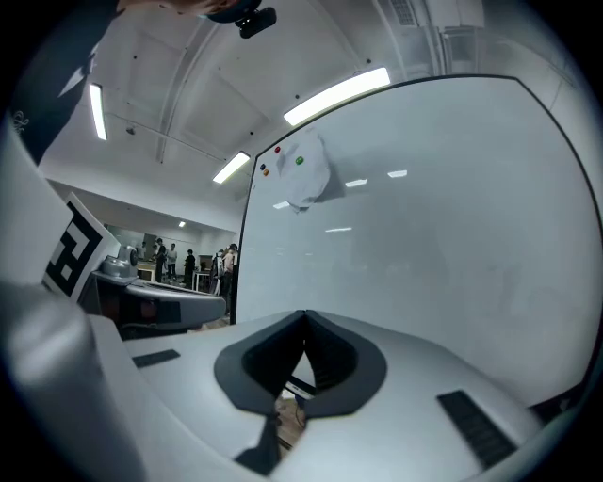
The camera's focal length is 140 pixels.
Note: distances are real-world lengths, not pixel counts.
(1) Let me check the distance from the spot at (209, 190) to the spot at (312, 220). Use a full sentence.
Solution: The distance from the spot at (209, 190) to the spot at (312, 220) is 4.147 m.
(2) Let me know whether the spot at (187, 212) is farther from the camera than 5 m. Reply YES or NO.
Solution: NO.
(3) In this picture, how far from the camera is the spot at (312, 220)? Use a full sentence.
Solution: From the viewpoint of this photo, the spot at (312, 220) is 0.379 m away.
